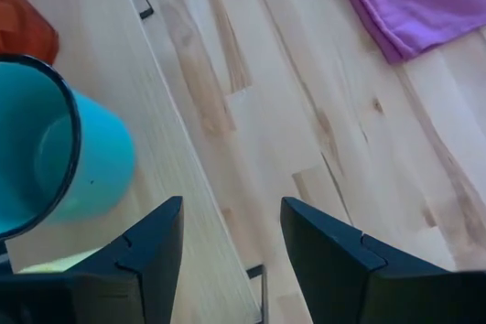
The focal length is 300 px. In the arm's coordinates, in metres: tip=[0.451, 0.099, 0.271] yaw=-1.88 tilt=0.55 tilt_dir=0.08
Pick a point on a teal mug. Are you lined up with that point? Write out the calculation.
Teal mug: at (12, 151)
Going straight down, the gripper lands at: (270, 204)
Error right in the image: about -0.189 m
Error up in the image: about 0.040 m
Image right, in the arm's axes = (cos(yaw), sin(yaw)) = (cos(-1.88), sin(-1.88)) = (-0.304, -0.953)
Image up, in the arm's axes = (-sin(yaw), cos(yaw)) = (0.953, -0.304)
Move = error right * image right + error up * image up = -0.189 * (-0.304, -0.953) + 0.040 * (0.953, -0.304) = (0.096, 0.168) m
Goal = tip + move = (0.451, 0.099) + (0.096, 0.168) = (0.547, 0.267) m
Distance to move = sqrt(0.096^2 + 0.168^2) = 0.193 m
Lined up (within 0.02 m)? 0.193 >= 0.02, so no
